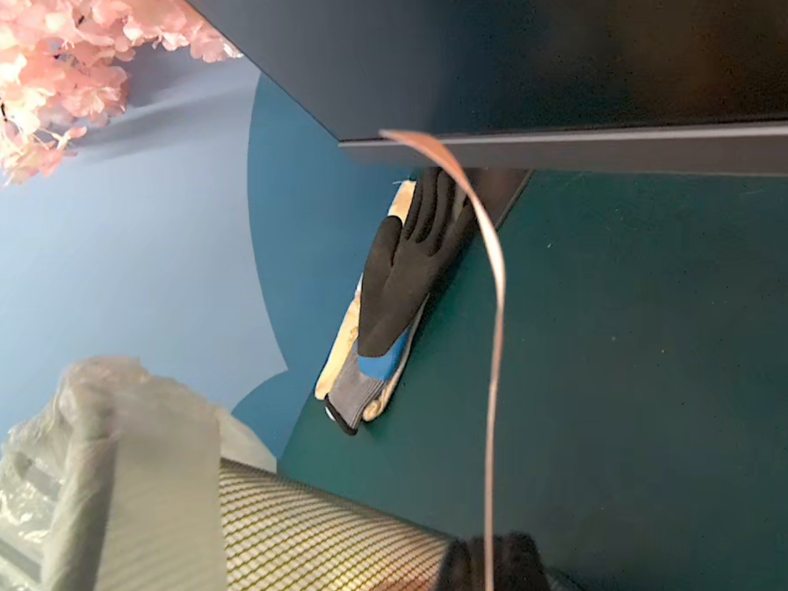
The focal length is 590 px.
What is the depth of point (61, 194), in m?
0.58
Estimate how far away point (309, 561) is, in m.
0.21
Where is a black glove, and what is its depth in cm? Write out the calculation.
Location: (415, 248)
Edges: (359, 328), (454, 186)
Size in the image = √((454 − 359)² + (328 − 186)²) = 171 px
True size ≈ 16.6 cm
Depth = focal length × true size / size in the image = 590 × 16.6 / 171 = 57.3 cm
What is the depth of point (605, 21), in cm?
13.5
